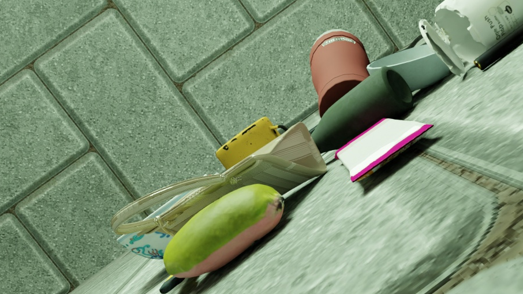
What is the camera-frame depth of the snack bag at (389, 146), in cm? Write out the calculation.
Opposite edges: (351, 181), (432, 124)
Real span parallel to the image plane: about 8.6 cm
Apparent span = sqrt((432 - 351)^2 + (181 - 124)^2) = 99 px
Focal length: about 530 px
Distance = focal length * real span / apparent span = 530 * 8.6 / 99 = 46.0 cm
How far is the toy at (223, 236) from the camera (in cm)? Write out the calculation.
Opposite edges: (167, 272), (275, 189)
Real span parallel to the image plane: about 11.9 cm
Apparent span = sqrt((275 - 167)^2 + (272 - 189)^2) = 136 px
Distance = focal length * real span / apparent span = 530 * 11.9 / 136 = 46.4 cm
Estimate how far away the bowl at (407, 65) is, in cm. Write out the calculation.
Opposite edges: (369, 73), (433, 51)
Real span parallel to the image plane: about 8.2 cm
Apparent span = sqrt((433 - 369)^2 + (73 - 51)^2) = 68 px
Distance = focal length * real span / apparent span = 530 * 8.2 / 68 = 63.9 cm
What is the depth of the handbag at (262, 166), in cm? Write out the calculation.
Opposite edges: (116, 234), (314, 140)
Real span parallel to the image plane: about 21.6 cm
Apparent span = sqrt((314 - 116)^2 + (234 - 140)^2) = 219 px
Distance = focal length * real span / apparent span = 530 * 21.6 / 219 = 52.3 cm
